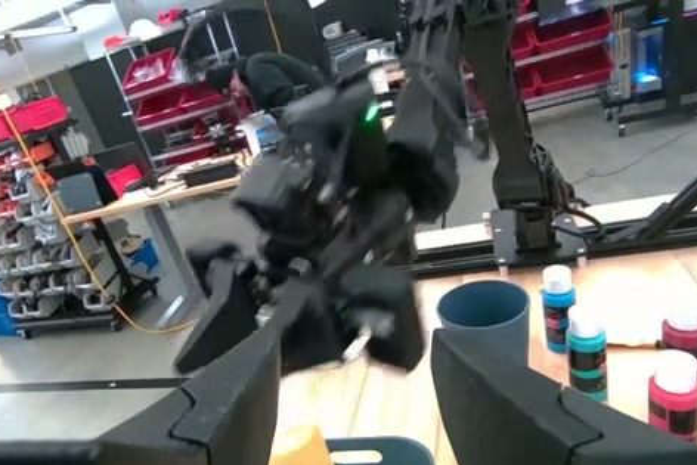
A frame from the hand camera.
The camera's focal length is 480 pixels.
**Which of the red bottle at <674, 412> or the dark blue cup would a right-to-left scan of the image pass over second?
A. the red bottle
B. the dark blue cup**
B

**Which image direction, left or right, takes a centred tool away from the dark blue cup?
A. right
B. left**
B

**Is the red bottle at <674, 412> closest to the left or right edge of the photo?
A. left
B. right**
B

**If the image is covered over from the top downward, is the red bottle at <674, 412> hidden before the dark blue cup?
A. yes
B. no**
B

